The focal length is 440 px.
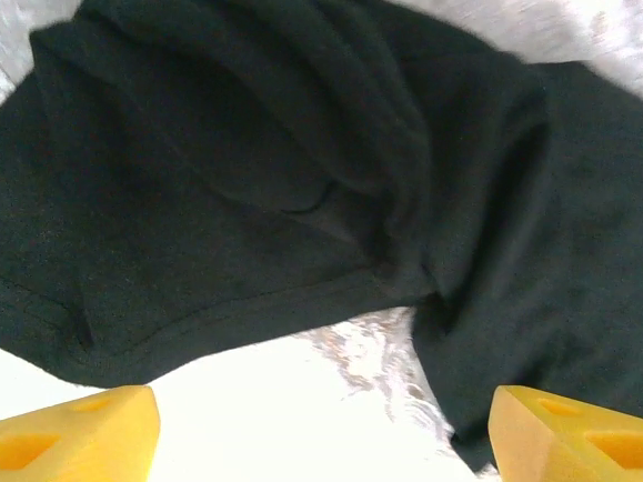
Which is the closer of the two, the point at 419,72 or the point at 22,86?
the point at 22,86

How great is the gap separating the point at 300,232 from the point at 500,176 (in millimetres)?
76

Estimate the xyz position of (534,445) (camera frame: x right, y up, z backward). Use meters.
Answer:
(0.037, -0.036, -0.075)

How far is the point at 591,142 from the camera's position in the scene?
18.0cm

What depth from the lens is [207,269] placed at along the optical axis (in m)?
0.15

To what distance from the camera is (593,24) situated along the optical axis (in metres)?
0.18

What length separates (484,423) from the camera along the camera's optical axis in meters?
0.21

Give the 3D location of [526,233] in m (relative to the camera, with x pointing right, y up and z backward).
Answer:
(0.078, 0.003, -0.166)

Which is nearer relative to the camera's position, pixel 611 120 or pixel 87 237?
pixel 87 237

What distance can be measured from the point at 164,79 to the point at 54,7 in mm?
31

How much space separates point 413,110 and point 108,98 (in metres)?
0.09

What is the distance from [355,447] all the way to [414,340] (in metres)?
0.06

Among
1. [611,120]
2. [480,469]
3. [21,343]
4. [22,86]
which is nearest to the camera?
[22,86]

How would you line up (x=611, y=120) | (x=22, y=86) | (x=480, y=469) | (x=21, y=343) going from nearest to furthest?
(x=22, y=86) → (x=21, y=343) → (x=611, y=120) → (x=480, y=469)

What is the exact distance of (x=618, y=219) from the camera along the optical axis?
18.8 cm

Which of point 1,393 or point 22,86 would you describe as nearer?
point 22,86

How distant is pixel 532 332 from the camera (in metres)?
0.19

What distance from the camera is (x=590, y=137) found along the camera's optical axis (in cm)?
17.9

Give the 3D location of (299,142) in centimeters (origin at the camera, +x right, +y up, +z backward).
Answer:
(-0.7, 3.0, -13.2)

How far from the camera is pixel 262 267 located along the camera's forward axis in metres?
0.15

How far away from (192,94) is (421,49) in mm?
78

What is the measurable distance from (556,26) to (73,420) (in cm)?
20.4

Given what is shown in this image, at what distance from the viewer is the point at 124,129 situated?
4.97 inches
